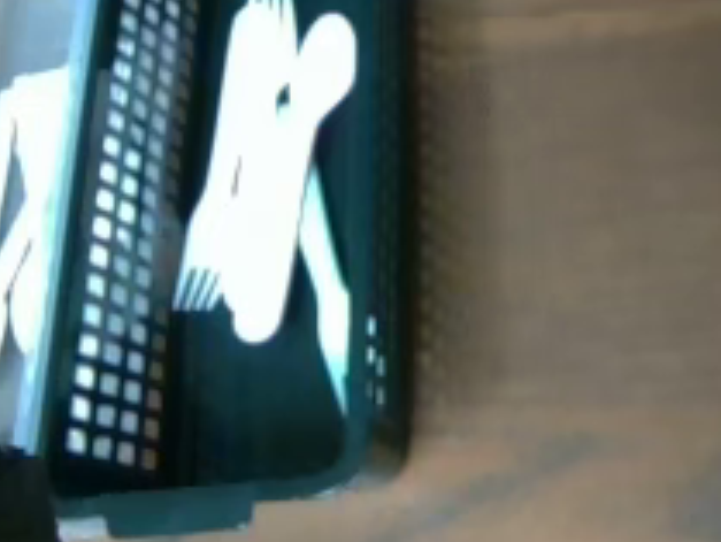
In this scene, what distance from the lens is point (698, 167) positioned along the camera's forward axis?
467mm

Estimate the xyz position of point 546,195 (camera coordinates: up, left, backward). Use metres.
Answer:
(0.033, -0.083, -0.490)

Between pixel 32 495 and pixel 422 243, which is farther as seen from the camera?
pixel 422 243

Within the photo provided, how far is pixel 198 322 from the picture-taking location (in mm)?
531

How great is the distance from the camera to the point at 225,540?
1.632ft

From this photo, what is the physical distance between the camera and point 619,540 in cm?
43.5

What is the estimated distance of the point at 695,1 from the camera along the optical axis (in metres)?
0.491

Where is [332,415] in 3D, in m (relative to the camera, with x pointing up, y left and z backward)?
(-0.060, 0.009, -0.493)

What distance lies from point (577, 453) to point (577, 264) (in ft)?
0.261

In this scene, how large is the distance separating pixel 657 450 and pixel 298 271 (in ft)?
0.583

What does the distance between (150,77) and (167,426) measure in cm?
15.4

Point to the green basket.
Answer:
(381, 177)

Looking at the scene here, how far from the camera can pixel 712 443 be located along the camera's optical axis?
43.2cm

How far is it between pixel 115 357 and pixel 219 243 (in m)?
0.073

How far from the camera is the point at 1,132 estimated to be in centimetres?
60.0

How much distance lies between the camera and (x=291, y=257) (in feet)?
1.660
